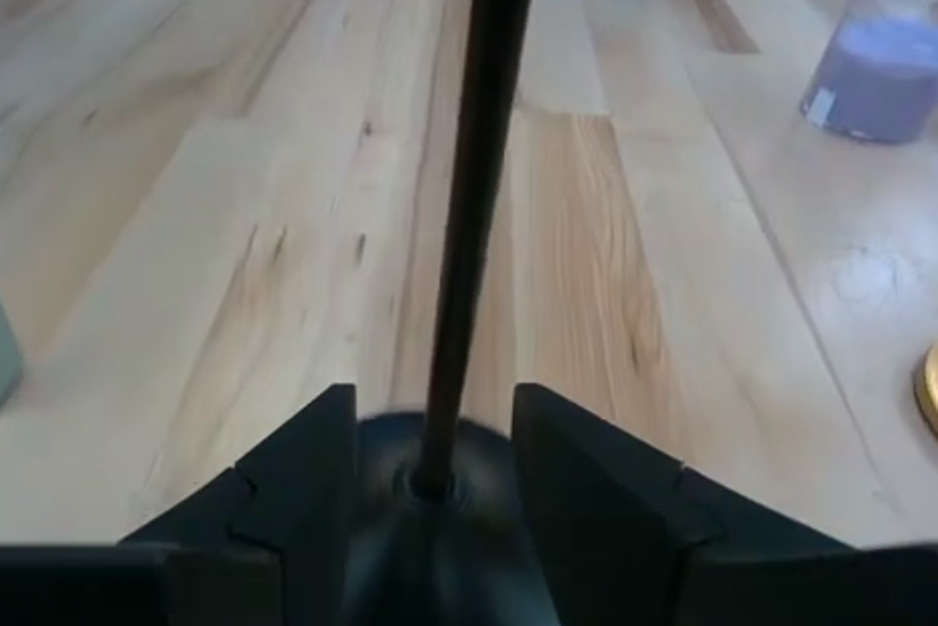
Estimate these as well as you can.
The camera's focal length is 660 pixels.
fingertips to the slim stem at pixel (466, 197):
45 millimetres
